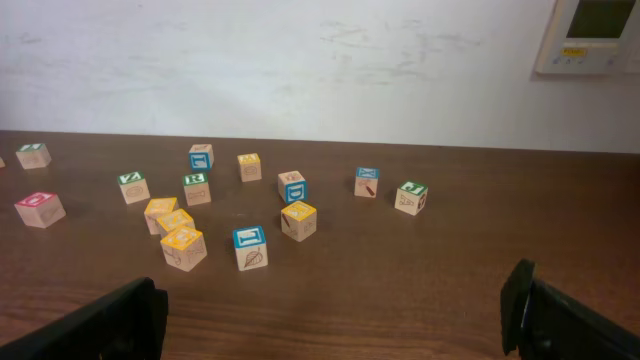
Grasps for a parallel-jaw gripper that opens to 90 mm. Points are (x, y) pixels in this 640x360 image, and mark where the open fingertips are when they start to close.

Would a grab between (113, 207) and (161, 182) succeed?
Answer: Yes

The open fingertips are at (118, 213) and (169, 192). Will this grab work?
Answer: No

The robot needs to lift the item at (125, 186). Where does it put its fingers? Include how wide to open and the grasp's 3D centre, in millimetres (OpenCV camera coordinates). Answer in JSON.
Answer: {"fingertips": [[109, 204], [160, 185]], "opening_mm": 68, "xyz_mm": [-248, 21, 442]}

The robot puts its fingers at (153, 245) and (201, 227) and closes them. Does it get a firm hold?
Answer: Yes

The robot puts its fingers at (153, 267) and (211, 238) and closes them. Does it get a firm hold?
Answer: Yes

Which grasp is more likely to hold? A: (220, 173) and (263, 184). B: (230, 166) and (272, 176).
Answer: B

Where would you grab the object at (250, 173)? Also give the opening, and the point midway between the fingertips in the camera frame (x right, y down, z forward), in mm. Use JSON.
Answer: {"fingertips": [[233, 173], [266, 169]], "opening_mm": 51, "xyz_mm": [-104, -12, 503]}

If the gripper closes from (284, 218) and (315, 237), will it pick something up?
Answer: Yes

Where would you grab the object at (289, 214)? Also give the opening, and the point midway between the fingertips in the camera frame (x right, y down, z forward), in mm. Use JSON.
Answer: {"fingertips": [[273, 221], [324, 236]], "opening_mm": 67, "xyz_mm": [-22, 59, 381]}

